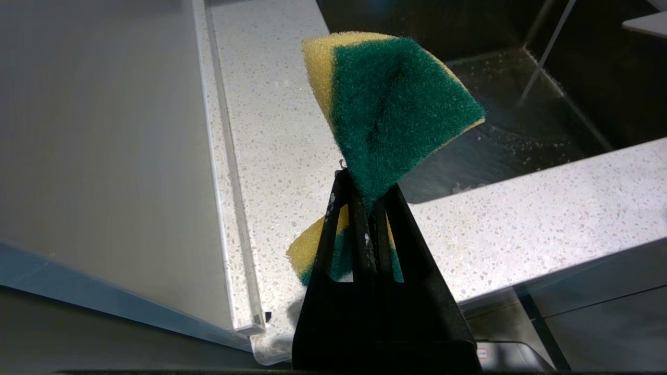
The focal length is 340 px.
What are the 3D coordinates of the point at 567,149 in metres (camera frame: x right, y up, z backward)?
(0.442, 0.082, -0.634)

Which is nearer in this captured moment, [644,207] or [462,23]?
[644,207]

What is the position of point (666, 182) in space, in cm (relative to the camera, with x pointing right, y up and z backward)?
(37.2, 1.2, -37.6)

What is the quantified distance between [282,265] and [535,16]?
0.79 meters

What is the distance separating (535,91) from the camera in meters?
0.72

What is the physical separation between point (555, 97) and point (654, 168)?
1.253 ft

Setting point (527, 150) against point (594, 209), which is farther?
point (527, 150)

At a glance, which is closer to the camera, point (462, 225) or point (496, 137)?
point (462, 225)

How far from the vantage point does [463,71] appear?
76.8 centimetres

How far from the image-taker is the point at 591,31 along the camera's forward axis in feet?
2.07

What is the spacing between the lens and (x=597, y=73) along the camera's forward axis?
633 mm

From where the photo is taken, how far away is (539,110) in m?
0.69

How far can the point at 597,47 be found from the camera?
0.63 m

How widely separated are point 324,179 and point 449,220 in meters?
0.14

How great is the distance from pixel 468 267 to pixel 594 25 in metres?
0.60

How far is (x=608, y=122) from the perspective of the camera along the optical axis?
63.0cm

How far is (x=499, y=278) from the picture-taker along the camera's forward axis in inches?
12.78

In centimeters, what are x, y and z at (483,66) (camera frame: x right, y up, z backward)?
(34.6, 29.1, -77.6)

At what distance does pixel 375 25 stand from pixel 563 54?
397mm

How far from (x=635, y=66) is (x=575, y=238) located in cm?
43.7

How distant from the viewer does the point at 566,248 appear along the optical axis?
338mm
